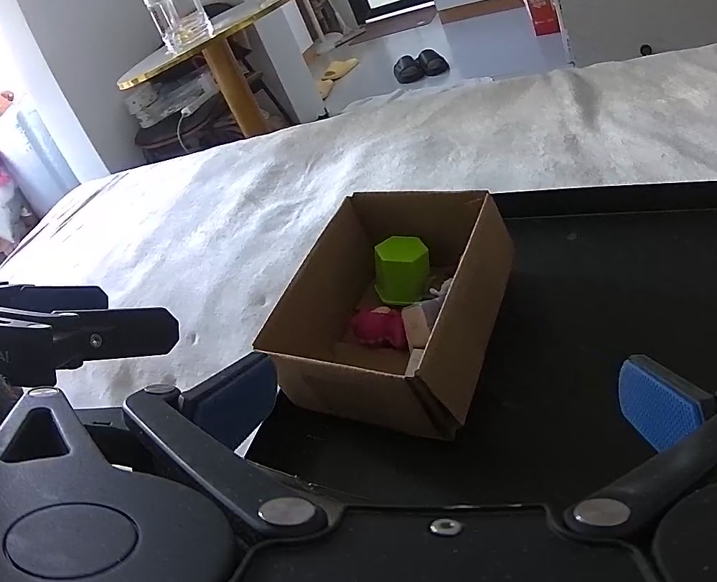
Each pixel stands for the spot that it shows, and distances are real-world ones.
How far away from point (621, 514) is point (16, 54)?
206.4 centimetres

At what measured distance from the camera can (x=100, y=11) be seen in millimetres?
1568

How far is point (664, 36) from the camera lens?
1311 millimetres

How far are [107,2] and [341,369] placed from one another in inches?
73.59

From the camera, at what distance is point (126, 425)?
87mm

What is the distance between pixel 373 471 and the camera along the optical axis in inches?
15.23

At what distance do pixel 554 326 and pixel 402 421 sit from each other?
0.487 feet

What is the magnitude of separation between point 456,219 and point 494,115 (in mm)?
353

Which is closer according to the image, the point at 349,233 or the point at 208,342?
the point at 349,233

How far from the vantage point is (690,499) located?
0.053m

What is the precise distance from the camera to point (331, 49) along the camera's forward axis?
3.008m

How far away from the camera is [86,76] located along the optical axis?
1577 millimetres

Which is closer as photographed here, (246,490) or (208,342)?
(246,490)

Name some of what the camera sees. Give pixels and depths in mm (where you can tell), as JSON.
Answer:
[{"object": "glass jar", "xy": [177, 8]}, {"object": "green cup", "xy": [401, 268], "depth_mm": 456}, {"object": "box", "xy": [468, 288], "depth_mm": 375}]

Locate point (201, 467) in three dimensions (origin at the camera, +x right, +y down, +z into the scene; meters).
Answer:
(-0.023, 0.025, 0.071)

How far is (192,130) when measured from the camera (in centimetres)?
157.6

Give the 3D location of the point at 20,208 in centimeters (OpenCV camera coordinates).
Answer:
(-165.7, -33.3, 219.4)

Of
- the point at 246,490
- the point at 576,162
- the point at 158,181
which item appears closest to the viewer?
the point at 246,490
